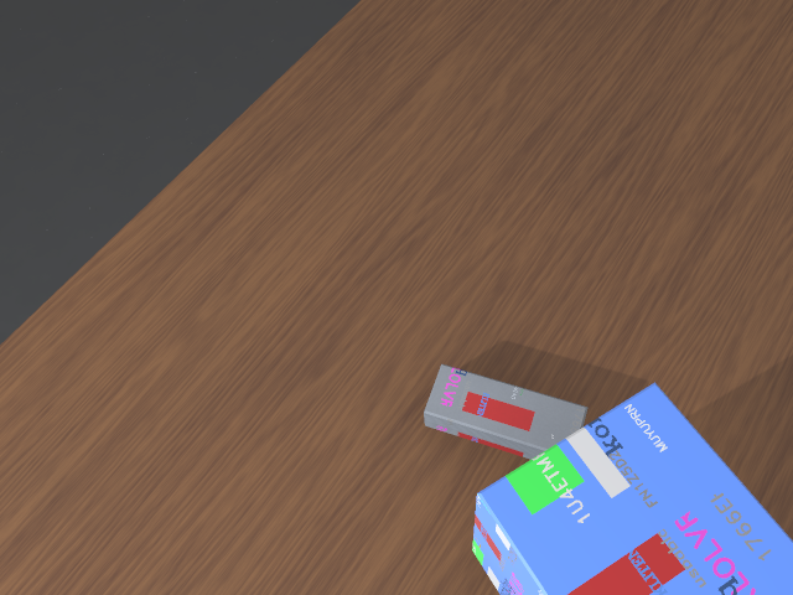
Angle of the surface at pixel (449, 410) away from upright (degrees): 89
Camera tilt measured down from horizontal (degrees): 59
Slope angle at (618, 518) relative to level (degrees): 0
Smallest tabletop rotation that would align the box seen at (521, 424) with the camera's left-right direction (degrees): 20
